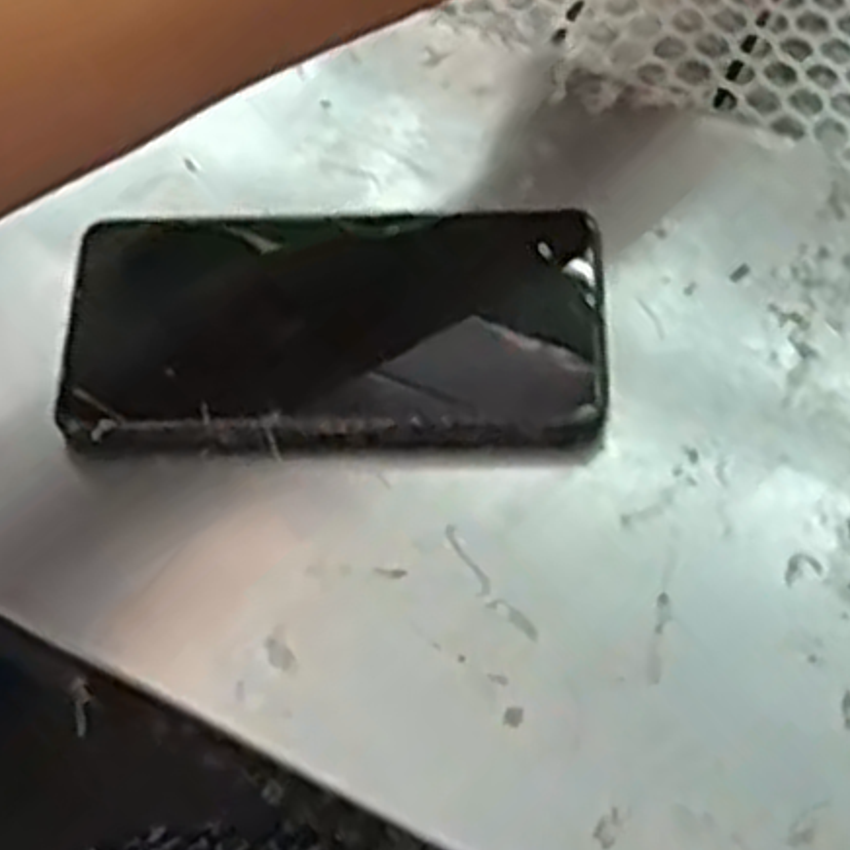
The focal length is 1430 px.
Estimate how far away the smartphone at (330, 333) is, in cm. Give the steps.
Edge pixels: (65, 333), (606, 333)
True span across the view: about 16.6 cm
Apparent span = 606 - 65 = 541 px
Depth = focal length * true span / apparent span = 1430 * 16.6 / 541 = 43.9 cm
